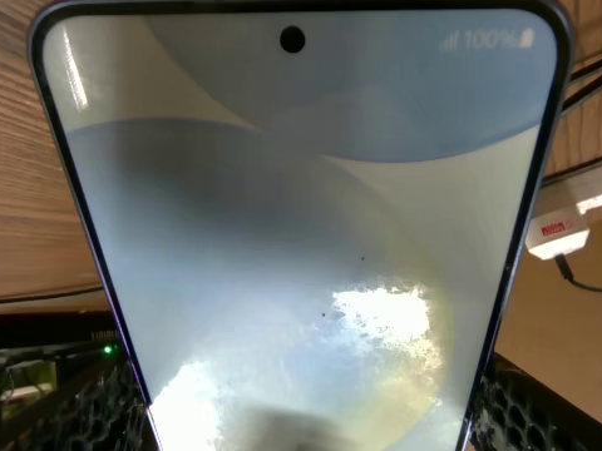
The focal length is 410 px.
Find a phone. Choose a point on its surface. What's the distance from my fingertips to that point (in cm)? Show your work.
Where the fingertips would meet: at (312, 370), depth ~ 9.5 cm
Phone: at (302, 139), depth ~ 6.3 cm
Forward = object depth - fingertip depth = 6.3 - 9.5 = -3.2 cm
Right of the fingertips ~ -0.1 cm
Down from the fingertips ~ -4.7 cm
Distance = sqrt(forward**2 + right**2 + down**2) = sqrt((-3.2)**2 + (-0.1)**2 + (-4.7)**2) = 5.7 cm
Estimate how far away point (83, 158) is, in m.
0.066
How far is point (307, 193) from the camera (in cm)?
6.8
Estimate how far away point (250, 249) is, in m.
0.073
